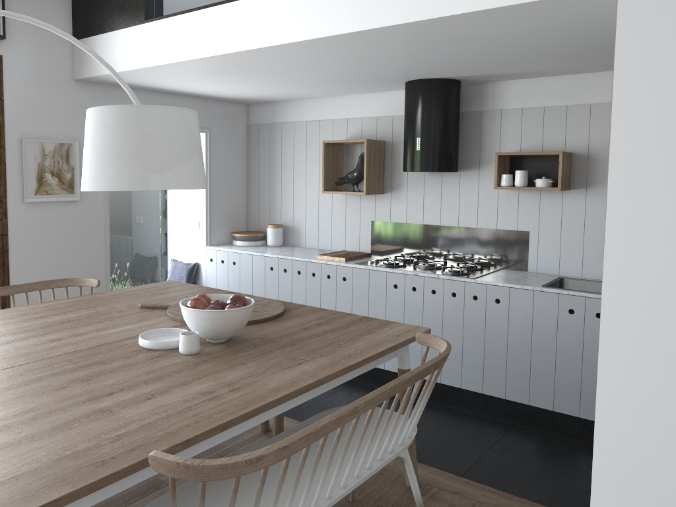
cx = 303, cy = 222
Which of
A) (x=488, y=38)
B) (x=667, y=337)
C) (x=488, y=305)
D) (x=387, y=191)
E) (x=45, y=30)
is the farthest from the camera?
(x=387, y=191)

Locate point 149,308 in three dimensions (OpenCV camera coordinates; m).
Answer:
(-0.80, 0.45, 3.03)

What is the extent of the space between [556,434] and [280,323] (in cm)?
205

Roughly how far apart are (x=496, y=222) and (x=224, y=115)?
109 inches

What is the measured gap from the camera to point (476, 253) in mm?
4513

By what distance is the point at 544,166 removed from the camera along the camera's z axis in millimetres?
4159

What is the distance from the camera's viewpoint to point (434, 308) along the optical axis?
4135 mm

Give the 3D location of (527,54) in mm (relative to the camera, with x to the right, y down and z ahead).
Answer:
(1282, -967, 3363)

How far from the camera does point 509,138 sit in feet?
14.1

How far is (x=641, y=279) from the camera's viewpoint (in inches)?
23.4

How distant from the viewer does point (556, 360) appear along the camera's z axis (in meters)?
3.64

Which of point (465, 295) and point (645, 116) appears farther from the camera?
point (465, 295)

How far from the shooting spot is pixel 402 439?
2.15 meters

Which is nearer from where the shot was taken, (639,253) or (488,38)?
(639,253)

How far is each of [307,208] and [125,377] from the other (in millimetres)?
3622

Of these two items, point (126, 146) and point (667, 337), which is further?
point (126, 146)

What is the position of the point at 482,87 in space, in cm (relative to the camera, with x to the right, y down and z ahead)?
(135, -102, 441)

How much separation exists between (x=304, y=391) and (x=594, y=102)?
10.2ft

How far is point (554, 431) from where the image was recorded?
365 cm

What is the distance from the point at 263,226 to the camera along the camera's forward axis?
587 centimetres

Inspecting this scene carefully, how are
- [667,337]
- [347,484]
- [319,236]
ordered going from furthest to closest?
1. [319,236]
2. [347,484]
3. [667,337]

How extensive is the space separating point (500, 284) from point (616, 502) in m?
3.35

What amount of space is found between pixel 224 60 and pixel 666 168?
330 centimetres
